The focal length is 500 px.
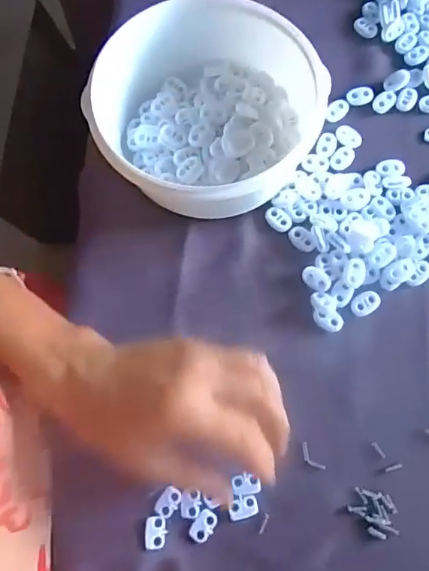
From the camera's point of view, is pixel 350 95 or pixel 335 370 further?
pixel 350 95

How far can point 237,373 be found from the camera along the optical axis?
0.29m

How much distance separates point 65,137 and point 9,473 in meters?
0.50

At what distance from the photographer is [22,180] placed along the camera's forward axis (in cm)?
71.7

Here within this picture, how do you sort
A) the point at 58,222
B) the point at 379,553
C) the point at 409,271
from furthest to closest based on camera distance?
the point at 58,222 → the point at 409,271 → the point at 379,553

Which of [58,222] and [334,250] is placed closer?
[334,250]

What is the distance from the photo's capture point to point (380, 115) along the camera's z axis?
402 millimetres

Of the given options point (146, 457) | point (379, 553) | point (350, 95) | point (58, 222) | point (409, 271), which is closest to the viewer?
point (146, 457)

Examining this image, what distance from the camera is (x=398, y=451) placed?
13.55 inches

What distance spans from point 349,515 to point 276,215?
0.697 ft

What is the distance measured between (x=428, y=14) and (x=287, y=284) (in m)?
0.28

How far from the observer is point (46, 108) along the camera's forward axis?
2.126ft

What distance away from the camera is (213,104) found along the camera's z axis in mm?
394

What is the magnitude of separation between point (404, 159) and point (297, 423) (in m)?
0.22

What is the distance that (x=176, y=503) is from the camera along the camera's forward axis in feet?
1.14

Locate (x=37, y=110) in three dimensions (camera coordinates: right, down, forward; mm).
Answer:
(-229, -233, 648)

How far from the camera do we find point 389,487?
13.36 inches

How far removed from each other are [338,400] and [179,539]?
13.6 centimetres

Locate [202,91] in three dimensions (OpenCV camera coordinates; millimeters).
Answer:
(-9, -166, 406)

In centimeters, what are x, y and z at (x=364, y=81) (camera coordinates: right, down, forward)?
(12.9, -17.8, 40.6)

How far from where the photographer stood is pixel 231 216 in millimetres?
385

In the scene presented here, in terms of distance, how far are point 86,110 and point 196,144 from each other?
0.09 m

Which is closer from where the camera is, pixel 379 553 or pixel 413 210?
pixel 379 553
